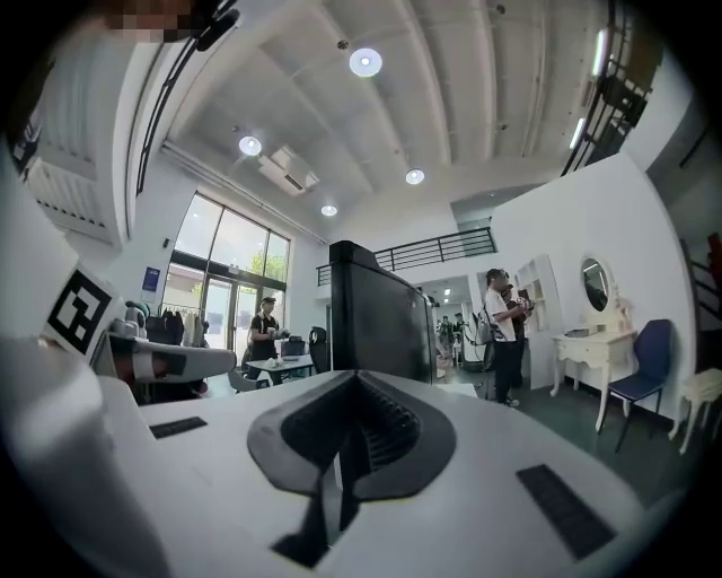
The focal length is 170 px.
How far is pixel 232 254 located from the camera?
4.269 m

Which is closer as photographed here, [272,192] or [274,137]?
[274,137]

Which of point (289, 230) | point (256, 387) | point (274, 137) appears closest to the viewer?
point (256, 387)

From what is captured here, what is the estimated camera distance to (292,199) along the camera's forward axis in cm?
586.0

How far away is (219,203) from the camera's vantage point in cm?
388.4

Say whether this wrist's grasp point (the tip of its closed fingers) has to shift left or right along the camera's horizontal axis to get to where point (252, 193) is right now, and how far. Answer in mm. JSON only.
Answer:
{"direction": "left", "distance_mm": 3151}

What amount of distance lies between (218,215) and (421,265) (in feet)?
20.391

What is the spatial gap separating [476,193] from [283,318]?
25.482ft

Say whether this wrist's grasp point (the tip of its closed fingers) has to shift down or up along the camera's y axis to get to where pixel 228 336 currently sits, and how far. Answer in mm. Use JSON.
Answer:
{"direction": "down", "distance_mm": 1264}

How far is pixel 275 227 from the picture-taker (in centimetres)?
548.2

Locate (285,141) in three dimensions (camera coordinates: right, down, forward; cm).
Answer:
(-209.7, -420.5, 379.9)

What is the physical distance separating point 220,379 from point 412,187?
811.9 cm

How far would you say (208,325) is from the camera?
3.132 m

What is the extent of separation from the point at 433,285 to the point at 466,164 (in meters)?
4.648

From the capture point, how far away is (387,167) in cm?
513.7

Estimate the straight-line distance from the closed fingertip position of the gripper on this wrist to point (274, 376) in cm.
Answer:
196.4

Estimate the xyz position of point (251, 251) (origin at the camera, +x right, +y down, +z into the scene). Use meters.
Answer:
(-3.409, -1.162, 4.821)

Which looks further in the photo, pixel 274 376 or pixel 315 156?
pixel 315 156

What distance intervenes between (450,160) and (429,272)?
410.9 cm

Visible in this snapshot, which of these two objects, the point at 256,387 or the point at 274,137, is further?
the point at 274,137

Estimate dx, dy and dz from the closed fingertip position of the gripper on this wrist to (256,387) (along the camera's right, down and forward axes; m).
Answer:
(-1.015, 0.945, 1.310)

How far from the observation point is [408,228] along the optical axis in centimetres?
550.9

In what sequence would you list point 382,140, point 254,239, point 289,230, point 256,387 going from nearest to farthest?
1. point 256,387
2. point 382,140
3. point 254,239
4. point 289,230

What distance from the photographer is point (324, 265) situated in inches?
270.50

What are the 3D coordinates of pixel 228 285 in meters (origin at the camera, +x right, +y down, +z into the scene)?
(-3.643, -0.081, 4.099)

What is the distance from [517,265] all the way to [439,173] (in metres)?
4.348

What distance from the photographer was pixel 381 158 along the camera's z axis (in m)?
4.796
